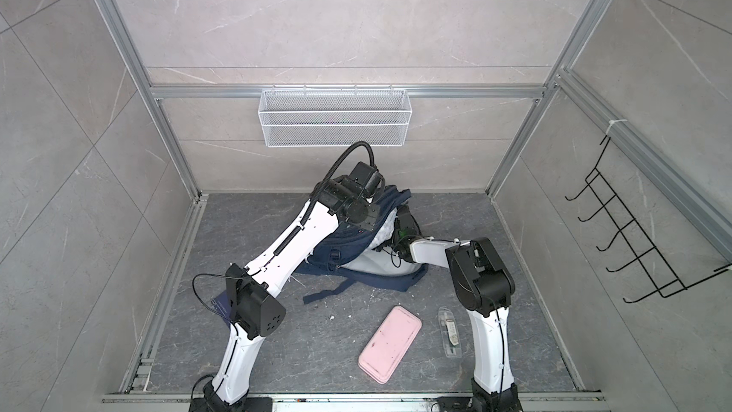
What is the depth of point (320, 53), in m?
0.864
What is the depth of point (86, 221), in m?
0.727
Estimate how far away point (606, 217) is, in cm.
73.8
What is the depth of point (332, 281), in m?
0.981
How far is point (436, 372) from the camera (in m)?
0.816
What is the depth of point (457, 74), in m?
0.919
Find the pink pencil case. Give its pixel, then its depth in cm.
(384, 352), 82.2 cm
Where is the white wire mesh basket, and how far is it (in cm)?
(284, 123), 95.6 cm
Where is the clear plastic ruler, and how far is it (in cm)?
(449, 329), 87.1 cm
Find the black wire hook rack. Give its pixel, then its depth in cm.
(649, 262), 65.3 cm
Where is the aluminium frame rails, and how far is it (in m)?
(708, 206), 0.543 m
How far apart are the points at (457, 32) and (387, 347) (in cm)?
85.9
